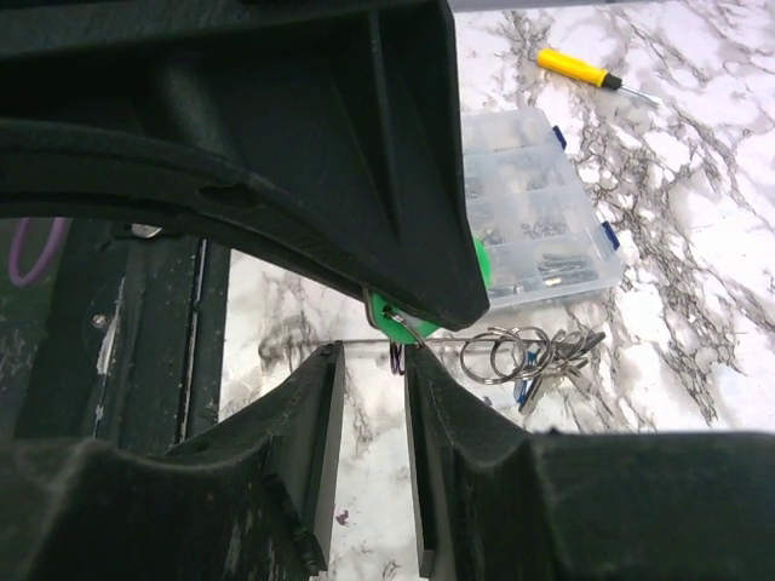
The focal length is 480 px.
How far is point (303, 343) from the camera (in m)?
0.398
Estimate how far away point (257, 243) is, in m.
0.103
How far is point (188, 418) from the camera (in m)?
0.372
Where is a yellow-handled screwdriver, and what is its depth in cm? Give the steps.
Location: (555, 61)
Endpoints: (538, 55), (662, 100)
Span in the image = √((662 - 538)² + (100 - 55)²) = 132 px
Physical span ≈ 15.0 cm
Distance from the camera = focal length × physical span / span in the image = 480 × 15.0 / 132 = 54.5 cm
